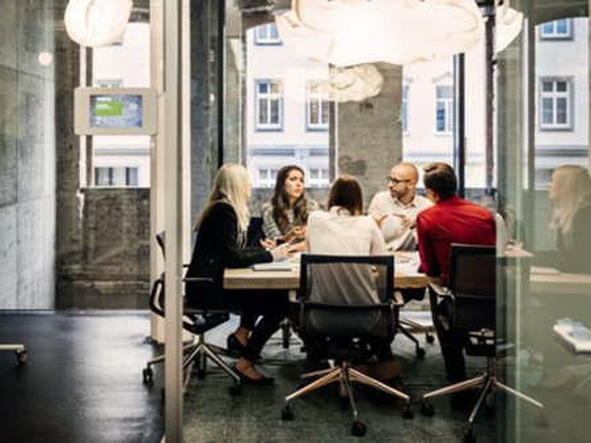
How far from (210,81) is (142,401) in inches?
166

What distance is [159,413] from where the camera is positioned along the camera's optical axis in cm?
460

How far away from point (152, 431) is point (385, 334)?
130 centimetres

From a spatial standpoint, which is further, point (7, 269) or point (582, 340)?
point (7, 269)

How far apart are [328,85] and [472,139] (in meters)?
1.58

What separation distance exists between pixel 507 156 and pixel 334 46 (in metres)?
3.35

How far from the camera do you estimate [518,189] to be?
8.04ft

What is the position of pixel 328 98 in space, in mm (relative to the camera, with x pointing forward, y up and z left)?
(8708, 1214, -324)

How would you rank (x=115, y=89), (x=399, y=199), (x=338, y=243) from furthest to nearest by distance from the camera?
(x=399, y=199) → (x=338, y=243) → (x=115, y=89)

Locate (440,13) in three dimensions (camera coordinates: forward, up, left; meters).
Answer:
(5.46, 1.28, -0.90)

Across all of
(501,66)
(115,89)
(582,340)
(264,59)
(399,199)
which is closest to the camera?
(582,340)

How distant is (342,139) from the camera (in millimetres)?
8738

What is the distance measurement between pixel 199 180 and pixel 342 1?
3029 mm

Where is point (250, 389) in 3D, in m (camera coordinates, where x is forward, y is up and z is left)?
(5.22, -1.00, 0.27)

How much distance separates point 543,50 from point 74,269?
5701mm

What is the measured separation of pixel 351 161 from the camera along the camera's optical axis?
28.7 feet

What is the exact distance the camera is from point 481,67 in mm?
8968

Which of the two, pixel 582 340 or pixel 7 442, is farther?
pixel 7 442

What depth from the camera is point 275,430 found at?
14.6 feet

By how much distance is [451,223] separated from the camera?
503cm

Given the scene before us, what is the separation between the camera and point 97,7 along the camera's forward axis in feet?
20.1

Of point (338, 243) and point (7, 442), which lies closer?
point (7, 442)

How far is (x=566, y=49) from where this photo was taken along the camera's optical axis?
2023 millimetres
